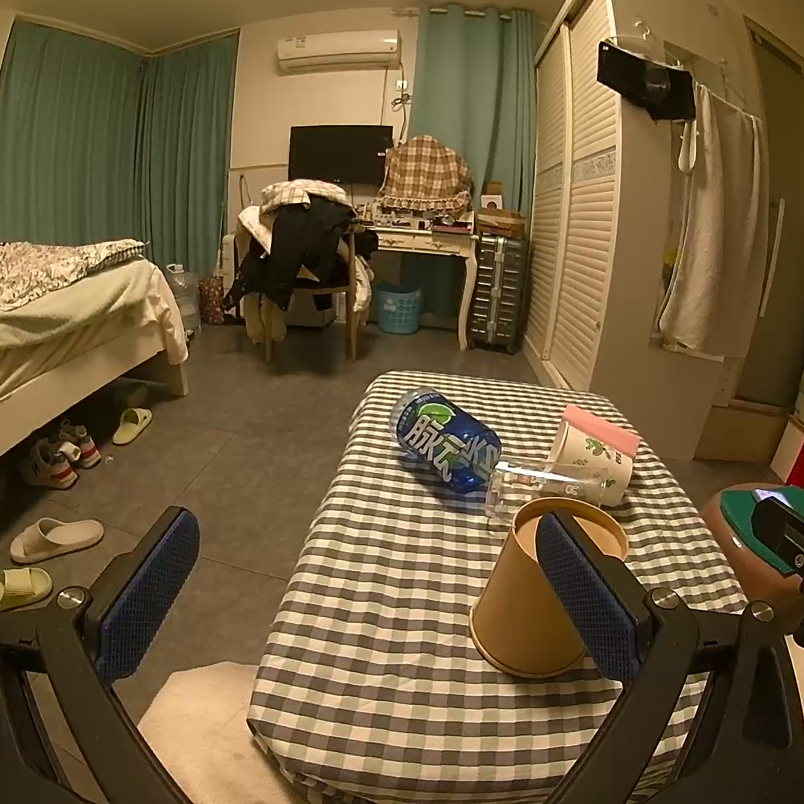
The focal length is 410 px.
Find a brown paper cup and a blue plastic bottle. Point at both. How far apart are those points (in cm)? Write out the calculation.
Brown paper cup: pixel (524, 633), depth ≈ 18.5 cm
Blue plastic bottle: pixel (461, 448), depth ≈ 34.1 cm
Difference across the image ≈ 8.6 cm
Depth difference = 34.1 − 18.5 = 15.6 cm
Distance = √(difference across the image² + depth difference²) = √(8.6² + 15.6²) = 17.8 cm
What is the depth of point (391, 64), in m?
2.15
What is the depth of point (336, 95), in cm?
231.7
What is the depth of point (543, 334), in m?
2.08
